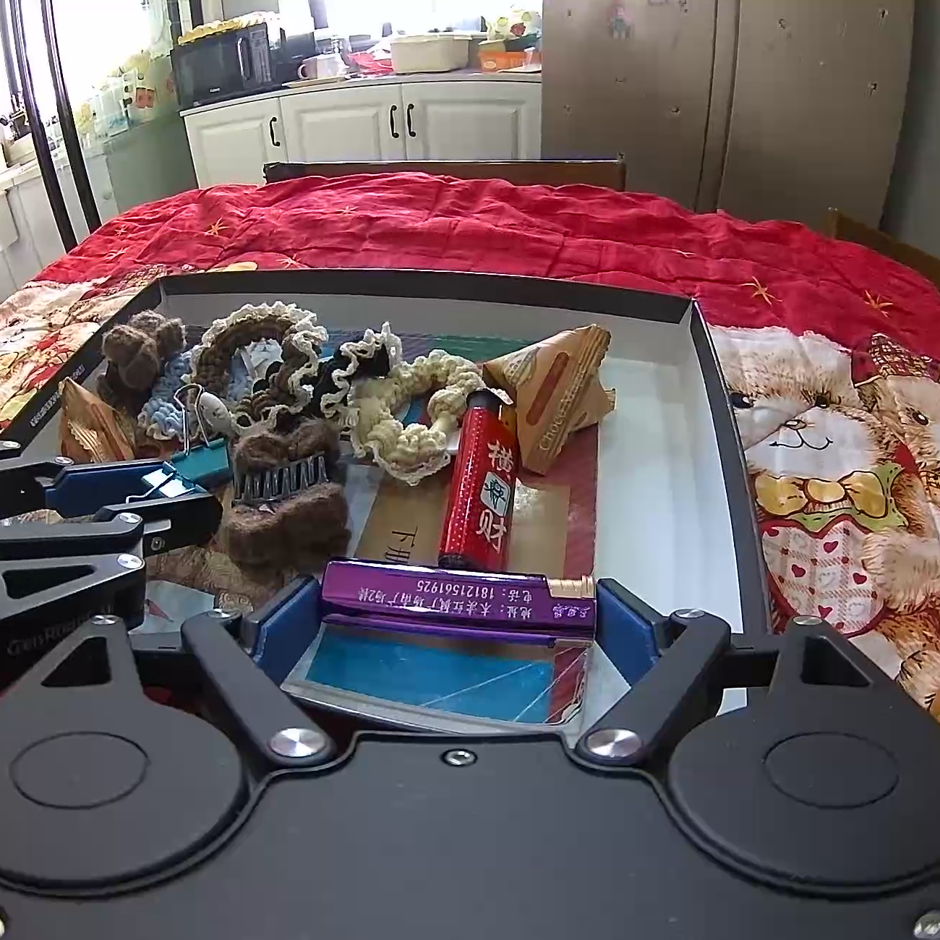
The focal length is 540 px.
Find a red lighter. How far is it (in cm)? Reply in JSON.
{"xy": [479, 510], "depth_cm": 17.7}
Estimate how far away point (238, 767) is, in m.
0.05
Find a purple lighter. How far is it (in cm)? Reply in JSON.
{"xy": [531, 608], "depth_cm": 13.3}
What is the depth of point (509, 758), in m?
0.06
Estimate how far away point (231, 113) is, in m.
1.54
